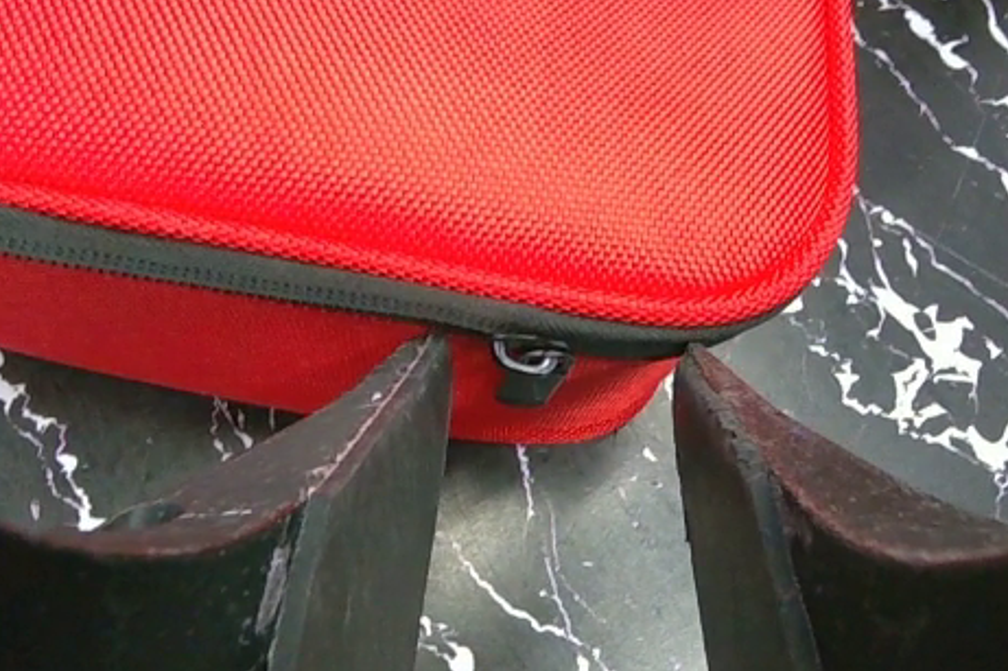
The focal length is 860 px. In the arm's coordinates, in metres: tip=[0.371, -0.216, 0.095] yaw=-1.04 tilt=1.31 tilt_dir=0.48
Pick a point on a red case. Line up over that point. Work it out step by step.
Red case: at (313, 44)
Going straight down, the gripper lands at: (558, 366)
Gap right in the image ≈ -0.046 m
Gap up in the image ≈ 0.047 m
Image right, in the arm's axes = (cos(yaw), sin(yaw)) = (cos(-1.04), sin(-1.04)) = (0.506, -0.862)
Image up, in the arm's axes = (-sin(yaw), cos(yaw)) = (0.862, 0.506)
Move = gap right · image right + gap up · image up = -0.046 · (0.506, -0.862) + 0.047 · (0.862, 0.506) = (0.017, 0.063) m
Goal = tip + move = (0.371, -0.216) + (0.017, 0.063) = (0.388, -0.153) m
Distance to move = √(0.017² + 0.063²) = 0.065 m
Lined up before moving (within 0.02 m)? 0.065 ≥ 0.02, so no
